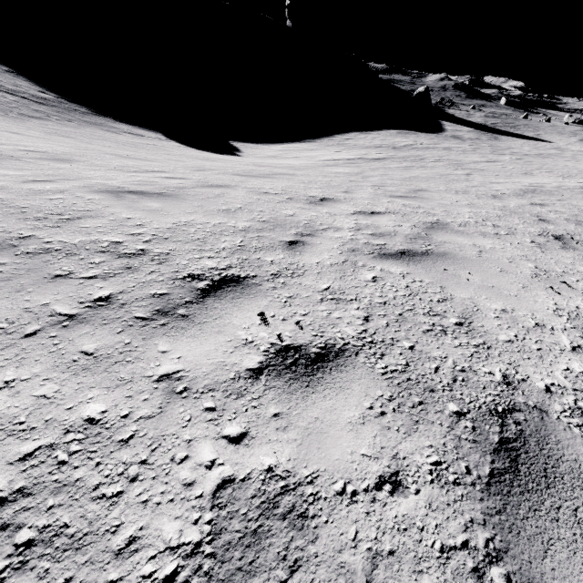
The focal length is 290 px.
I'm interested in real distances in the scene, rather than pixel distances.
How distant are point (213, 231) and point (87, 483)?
2829 mm

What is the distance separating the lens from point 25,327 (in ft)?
5.74

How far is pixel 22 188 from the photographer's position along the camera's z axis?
396 cm

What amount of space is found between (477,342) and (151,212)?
3.88m

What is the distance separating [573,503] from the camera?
1260 mm

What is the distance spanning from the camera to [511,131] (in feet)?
157

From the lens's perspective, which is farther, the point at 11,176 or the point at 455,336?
the point at 11,176

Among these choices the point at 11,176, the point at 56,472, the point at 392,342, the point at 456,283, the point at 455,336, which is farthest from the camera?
the point at 11,176

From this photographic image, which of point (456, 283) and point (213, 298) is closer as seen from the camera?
point (213, 298)

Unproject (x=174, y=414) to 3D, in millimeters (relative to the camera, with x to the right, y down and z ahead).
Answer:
(-561, 587, 1397)

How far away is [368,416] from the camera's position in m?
1.51

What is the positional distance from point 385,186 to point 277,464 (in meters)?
9.02

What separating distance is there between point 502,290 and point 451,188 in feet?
25.7

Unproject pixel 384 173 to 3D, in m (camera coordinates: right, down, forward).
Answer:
(4.10, -5.18, 12.79)

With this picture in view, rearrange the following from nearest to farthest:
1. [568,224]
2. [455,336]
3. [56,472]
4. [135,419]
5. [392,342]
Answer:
[56,472] < [135,419] < [392,342] < [455,336] < [568,224]

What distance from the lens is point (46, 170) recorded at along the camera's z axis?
536cm

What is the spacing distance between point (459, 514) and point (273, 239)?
3009mm

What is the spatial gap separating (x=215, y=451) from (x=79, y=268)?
202cm

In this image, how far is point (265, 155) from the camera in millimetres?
21172

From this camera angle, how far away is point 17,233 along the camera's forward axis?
9.14ft

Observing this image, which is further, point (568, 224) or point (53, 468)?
point (568, 224)

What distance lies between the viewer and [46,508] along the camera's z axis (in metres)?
1.03

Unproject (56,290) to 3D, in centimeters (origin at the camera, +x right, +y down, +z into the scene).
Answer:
(-170, -1, 211)
